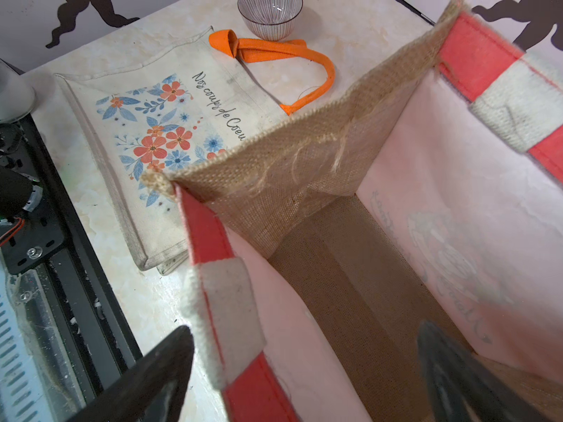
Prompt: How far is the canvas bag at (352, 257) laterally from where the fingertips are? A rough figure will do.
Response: Roughly 0.06 m to the right.

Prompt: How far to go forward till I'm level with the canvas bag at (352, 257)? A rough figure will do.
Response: Approximately 0.20 m.

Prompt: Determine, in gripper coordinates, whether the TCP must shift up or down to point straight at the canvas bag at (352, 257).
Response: Move the gripper down.

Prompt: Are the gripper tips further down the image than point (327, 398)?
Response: No.

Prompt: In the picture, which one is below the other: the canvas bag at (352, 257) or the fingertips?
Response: The fingertips appear below the canvas bag at (352, 257) in the picture.

